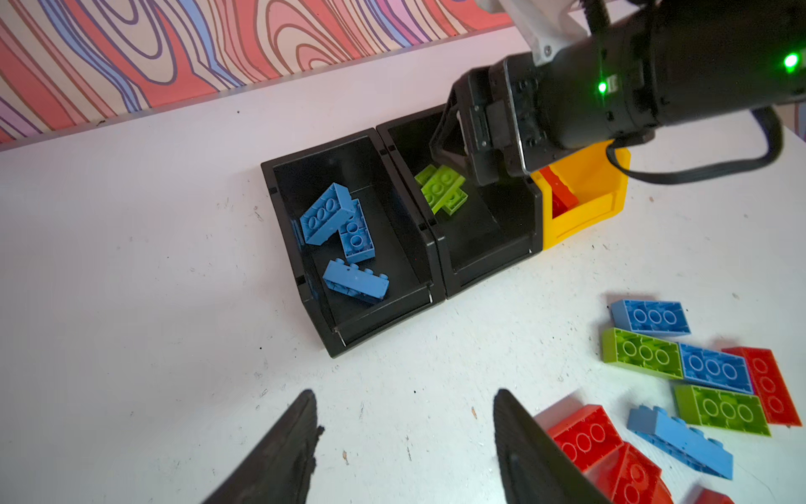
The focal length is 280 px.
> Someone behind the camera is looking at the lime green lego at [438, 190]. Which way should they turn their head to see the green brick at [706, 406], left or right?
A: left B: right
B
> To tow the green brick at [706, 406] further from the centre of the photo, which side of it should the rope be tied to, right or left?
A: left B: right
B
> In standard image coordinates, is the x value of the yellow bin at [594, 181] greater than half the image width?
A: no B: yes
B
